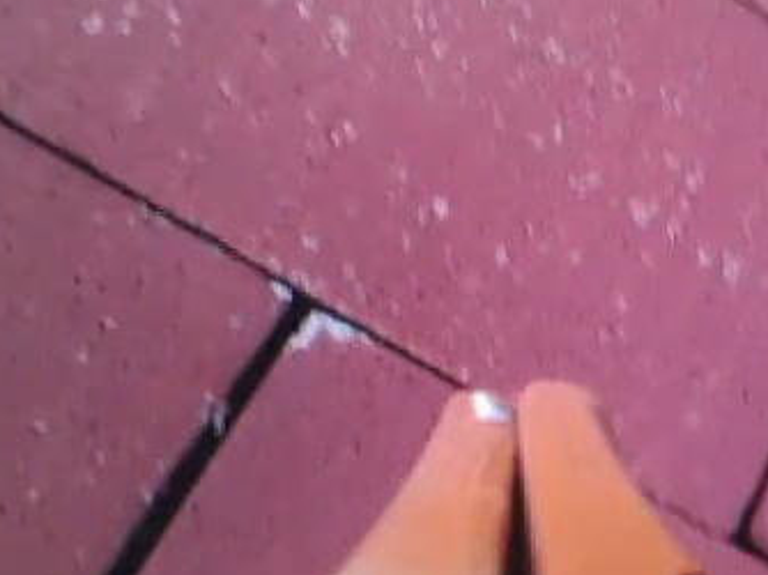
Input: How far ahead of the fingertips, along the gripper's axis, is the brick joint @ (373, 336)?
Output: Approximately 124 mm
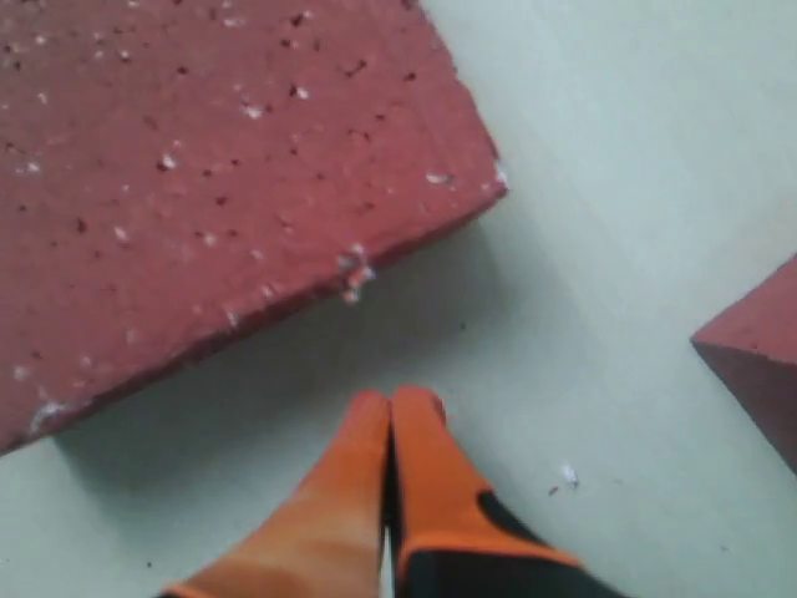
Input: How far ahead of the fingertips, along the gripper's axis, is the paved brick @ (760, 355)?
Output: Approximately 5 mm
